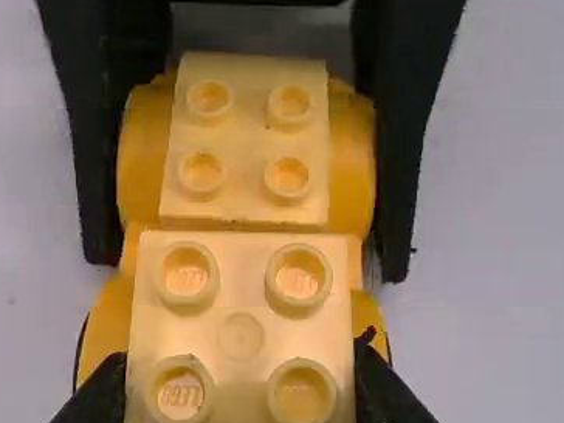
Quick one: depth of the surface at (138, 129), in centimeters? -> ~12.3 centimeters
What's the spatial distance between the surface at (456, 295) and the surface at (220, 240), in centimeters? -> ~7.9 centimeters
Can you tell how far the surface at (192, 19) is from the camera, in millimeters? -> ~181 millimeters
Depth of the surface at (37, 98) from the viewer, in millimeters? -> ~167 millimeters
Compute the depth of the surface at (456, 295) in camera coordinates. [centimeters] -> ~15.4 centimeters
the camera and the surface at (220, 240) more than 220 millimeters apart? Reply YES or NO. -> NO
